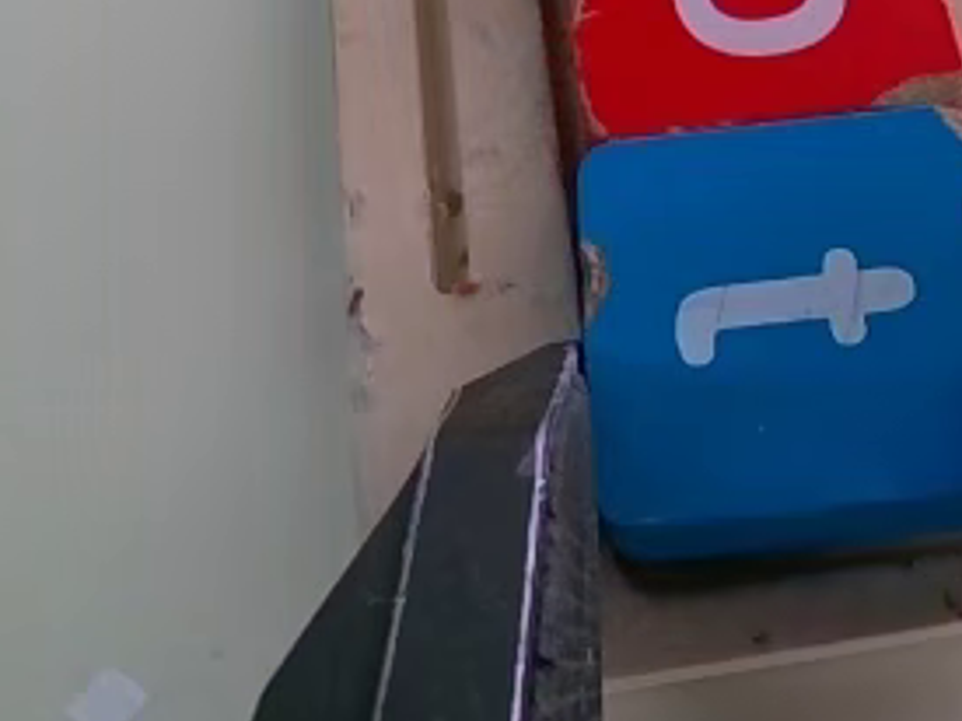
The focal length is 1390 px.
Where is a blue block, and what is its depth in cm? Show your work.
Pixel: (799, 334)
Opposite edges: (778, 127), (825, 551)
Size in the image = sqrt((825 - 778)^2 + (551 - 127)^2) = 427 px
Actual size: about 3.2 cm
Distance from the camera = focal length * actual size / size in the image = 1390 * 3.2 / 427 = 10.4 cm
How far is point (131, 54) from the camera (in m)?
0.128
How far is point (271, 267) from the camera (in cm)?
11.9
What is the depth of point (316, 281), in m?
0.118
